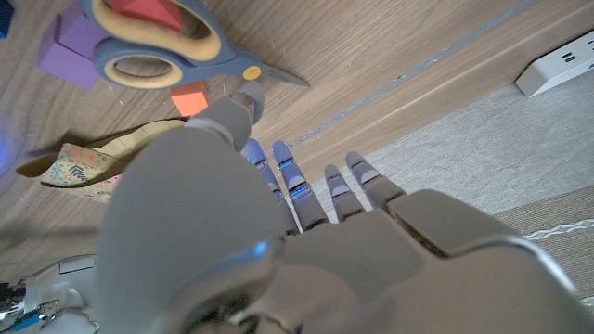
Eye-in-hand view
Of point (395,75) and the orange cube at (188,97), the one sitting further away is point (395,75).
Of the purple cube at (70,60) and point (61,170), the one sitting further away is point (61,170).
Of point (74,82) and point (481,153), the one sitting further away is point (481,153).
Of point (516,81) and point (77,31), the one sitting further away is point (516,81).
